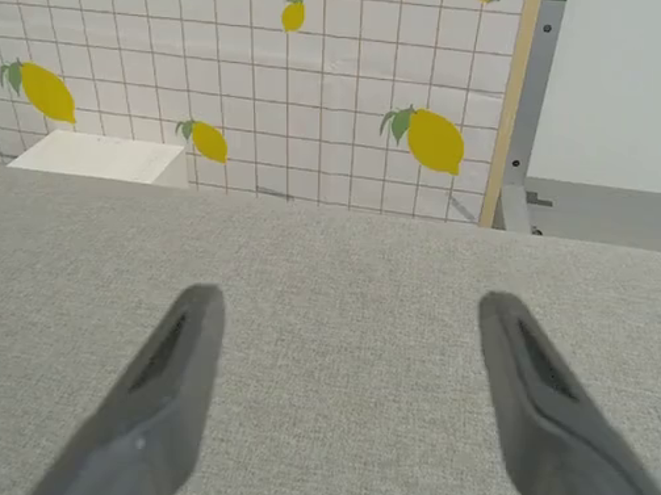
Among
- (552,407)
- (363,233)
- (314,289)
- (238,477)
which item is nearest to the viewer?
(552,407)

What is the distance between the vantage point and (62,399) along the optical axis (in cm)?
27.9

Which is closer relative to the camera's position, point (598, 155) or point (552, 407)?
point (552, 407)

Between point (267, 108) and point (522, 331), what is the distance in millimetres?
881

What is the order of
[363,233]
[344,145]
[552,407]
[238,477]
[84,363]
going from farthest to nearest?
[344,145] → [363,233] → [84,363] → [238,477] → [552,407]

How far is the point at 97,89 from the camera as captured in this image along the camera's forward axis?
98.0 centimetres

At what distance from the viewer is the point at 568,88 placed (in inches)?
40.32

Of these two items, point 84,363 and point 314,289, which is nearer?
point 84,363

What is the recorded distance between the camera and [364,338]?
326 millimetres

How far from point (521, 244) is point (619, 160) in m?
0.753

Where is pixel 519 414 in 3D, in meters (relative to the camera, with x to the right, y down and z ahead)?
(0.026, 0.023, 0.087)

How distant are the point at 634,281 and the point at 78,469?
38.3 cm

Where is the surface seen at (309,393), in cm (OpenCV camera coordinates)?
(-0.9, 6.6, 29.2)

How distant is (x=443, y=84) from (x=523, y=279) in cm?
54.4

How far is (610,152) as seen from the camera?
106.8cm

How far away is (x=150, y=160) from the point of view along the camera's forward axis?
37.92 inches

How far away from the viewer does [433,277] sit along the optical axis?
0.380 metres

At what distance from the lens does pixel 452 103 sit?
2.900ft

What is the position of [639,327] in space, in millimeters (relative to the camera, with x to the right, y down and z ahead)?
(168, 43, 350)

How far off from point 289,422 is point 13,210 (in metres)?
0.251

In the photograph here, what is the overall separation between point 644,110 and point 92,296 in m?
0.952

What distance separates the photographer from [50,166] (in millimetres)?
938

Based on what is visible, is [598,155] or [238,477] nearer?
[238,477]
